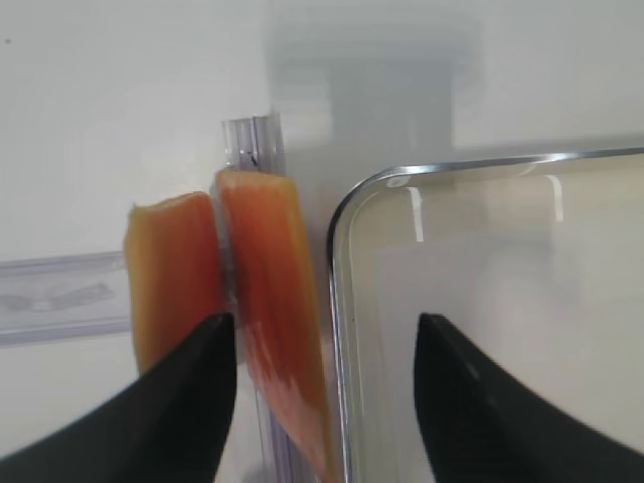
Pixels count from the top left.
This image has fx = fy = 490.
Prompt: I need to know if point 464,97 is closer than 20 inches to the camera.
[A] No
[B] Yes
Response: B

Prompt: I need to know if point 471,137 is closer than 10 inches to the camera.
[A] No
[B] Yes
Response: B

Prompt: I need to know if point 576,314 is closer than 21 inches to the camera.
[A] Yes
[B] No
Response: A

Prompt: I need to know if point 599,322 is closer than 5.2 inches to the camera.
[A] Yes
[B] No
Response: B

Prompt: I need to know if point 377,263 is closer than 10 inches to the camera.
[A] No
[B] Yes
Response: B

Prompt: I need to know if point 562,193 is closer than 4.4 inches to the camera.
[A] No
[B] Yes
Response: A

